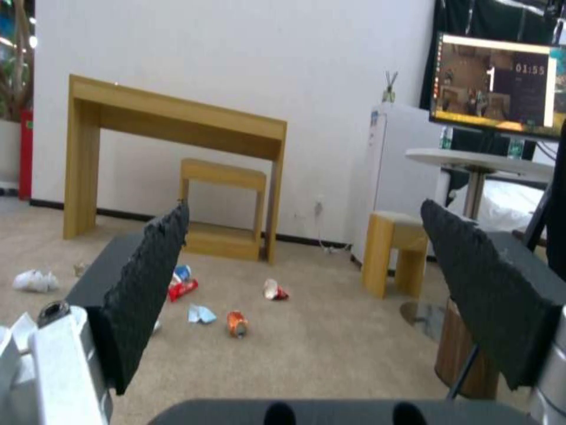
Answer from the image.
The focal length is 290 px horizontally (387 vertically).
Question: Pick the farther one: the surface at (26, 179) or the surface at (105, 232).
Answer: The surface at (26, 179), by depth.

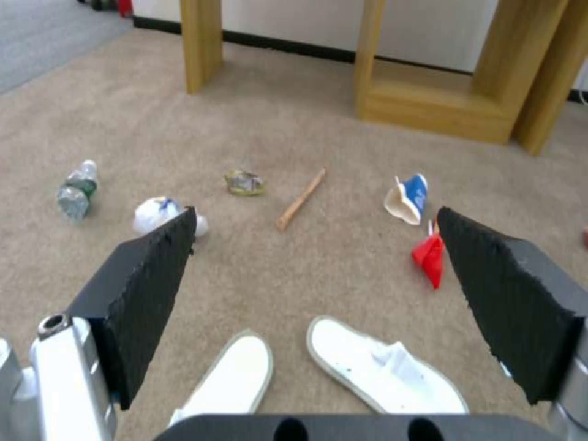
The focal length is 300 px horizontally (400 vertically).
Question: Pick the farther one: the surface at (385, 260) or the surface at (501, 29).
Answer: The surface at (501, 29), by depth.

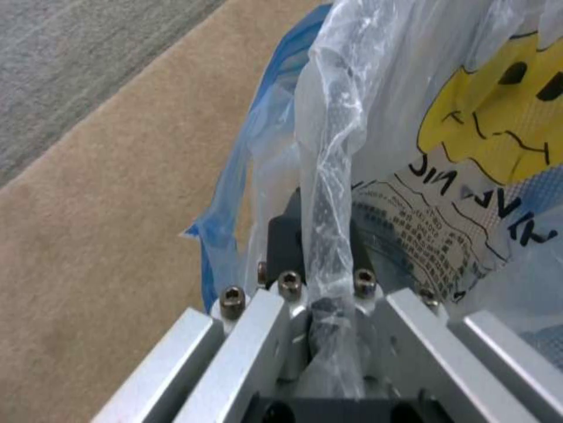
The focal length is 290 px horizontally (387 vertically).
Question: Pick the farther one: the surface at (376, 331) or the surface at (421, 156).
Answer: The surface at (421, 156), by depth.

